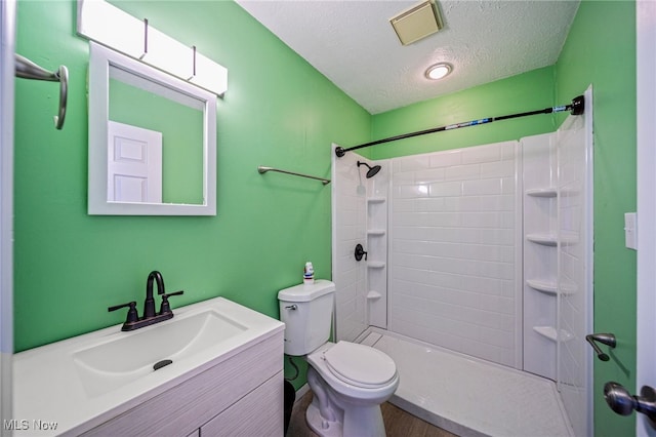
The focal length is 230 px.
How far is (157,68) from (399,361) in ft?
7.86

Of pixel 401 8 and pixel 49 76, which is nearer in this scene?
pixel 49 76

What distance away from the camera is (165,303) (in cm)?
90

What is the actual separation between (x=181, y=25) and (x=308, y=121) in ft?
2.76

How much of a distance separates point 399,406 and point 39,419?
1.71 meters

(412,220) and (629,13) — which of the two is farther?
(412,220)

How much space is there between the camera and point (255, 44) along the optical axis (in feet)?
4.37

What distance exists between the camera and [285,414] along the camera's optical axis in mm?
1227

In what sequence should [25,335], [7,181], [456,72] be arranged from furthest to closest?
[456,72], [25,335], [7,181]

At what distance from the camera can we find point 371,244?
2.42m

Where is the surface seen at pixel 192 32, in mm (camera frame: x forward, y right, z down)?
(1060, -615, -842)

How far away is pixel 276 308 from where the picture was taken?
1419 millimetres

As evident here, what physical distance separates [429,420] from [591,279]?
3.83 feet

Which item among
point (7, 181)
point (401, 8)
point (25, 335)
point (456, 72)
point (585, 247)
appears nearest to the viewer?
point (7, 181)

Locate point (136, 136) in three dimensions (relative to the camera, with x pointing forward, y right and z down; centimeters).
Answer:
(91, -75, -32)

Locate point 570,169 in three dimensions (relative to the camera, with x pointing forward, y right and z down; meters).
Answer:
(1.27, 1.32, -0.26)

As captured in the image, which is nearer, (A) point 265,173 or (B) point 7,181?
(B) point 7,181

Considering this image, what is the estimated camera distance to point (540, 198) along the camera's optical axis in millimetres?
1701

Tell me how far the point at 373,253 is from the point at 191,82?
1.99 meters

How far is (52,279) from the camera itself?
0.73 metres

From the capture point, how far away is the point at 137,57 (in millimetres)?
887

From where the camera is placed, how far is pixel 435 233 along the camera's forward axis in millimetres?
2105

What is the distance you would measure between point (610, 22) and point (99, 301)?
6.77 feet
